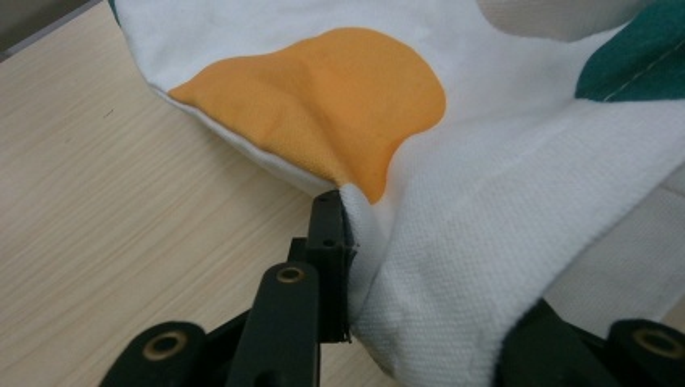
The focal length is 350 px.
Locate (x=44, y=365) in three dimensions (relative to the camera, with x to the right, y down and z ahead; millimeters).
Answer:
(-140, 81, 164)

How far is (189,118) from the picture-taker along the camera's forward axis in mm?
228

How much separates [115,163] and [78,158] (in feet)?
0.120

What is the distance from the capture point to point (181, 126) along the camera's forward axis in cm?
22.7

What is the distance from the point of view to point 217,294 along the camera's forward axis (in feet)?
0.522

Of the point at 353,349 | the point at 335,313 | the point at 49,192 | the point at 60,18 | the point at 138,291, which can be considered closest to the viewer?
the point at 335,313

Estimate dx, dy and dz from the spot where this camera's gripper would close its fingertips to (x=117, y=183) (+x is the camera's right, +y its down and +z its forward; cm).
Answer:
(-14.9, -1.4, 10.2)

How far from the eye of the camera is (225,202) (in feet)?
0.607

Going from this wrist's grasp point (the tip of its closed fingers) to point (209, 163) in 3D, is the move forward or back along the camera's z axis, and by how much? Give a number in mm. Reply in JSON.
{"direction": "forward", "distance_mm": 89}

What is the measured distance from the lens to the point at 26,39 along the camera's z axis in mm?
1264

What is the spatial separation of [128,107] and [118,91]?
0.027 metres

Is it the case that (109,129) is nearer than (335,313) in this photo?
No

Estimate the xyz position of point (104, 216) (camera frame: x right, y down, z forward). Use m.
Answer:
(-0.140, 0.014, 0.204)

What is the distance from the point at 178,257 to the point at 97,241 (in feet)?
0.192

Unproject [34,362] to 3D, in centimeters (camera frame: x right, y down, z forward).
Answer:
(-14.7, 8.0, 16.6)

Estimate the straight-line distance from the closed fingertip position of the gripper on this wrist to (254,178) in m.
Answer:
0.095

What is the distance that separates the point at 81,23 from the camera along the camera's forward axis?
1.148ft

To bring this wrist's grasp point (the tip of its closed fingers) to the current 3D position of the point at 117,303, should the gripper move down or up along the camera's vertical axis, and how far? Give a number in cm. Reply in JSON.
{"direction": "down", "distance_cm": 4.7}

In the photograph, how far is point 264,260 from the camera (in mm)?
161

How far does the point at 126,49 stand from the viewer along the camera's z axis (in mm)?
298

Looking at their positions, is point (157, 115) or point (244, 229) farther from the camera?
point (157, 115)

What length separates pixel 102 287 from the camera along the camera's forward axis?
17.8 cm

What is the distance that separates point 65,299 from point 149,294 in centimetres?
5.2

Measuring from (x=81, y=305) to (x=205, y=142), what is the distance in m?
0.107

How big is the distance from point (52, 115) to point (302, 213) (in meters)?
0.247

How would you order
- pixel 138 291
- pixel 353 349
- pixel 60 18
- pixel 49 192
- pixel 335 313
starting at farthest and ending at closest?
pixel 60 18 → pixel 49 192 → pixel 138 291 → pixel 353 349 → pixel 335 313

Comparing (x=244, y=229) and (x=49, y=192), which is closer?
(x=244, y=229)
